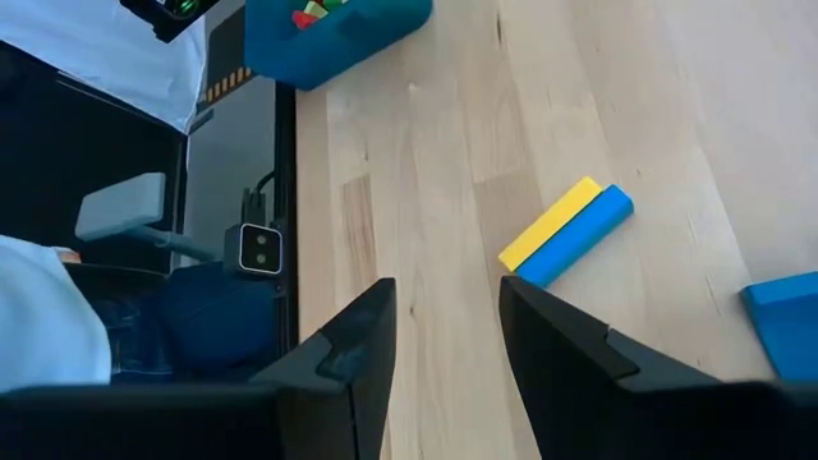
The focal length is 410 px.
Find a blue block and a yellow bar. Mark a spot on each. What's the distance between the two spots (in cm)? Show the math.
Blue block: at (609, 210), depth ≈ 23.3 cm
Yellow bar: at (583, 192), depth ≈ 24.3 cm
Gap in the image plane ≈ 1.5 cm
Depth gap = 24.3 - 23.3 = 1.0 cm
Distance = sqrt(gap in the image plane^2 + depth gap^2) = sqrt(1.5^2 + 1.0^2) = 1.8 cm
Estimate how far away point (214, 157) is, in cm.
212.9
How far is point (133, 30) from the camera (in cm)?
219.6
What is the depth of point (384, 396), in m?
0.08
